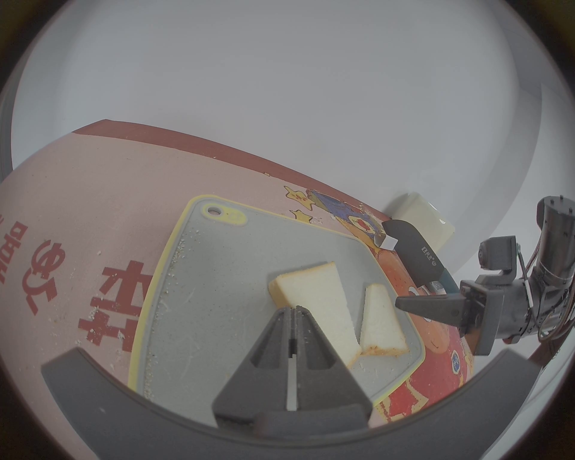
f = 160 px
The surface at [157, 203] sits 4.6 inches from the camera.
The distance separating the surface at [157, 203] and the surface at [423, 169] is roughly 31.2 inches.
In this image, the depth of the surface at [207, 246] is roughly 4.3 inches.
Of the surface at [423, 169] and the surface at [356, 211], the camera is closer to the surface at [356, 211].
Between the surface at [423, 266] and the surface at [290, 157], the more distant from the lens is the surface at [290, 157].
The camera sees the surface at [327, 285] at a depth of 4.6 inches.
